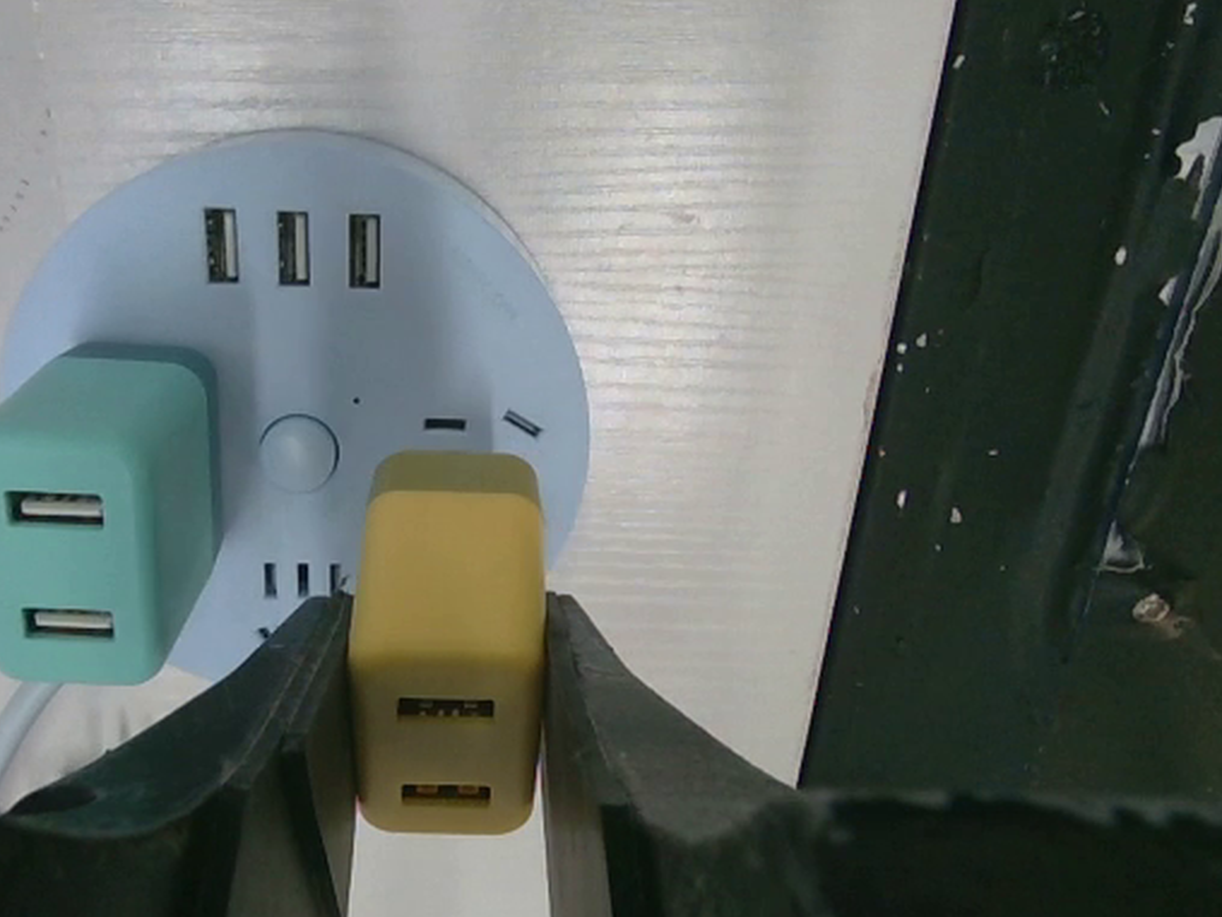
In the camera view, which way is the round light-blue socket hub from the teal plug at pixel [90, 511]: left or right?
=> Right
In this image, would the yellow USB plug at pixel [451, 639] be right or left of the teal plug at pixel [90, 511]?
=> Right
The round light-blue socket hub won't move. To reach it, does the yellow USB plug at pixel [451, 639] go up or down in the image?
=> Up
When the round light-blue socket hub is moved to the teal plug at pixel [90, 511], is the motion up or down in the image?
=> Down
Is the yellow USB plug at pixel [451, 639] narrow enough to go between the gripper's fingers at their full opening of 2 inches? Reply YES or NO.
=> YES
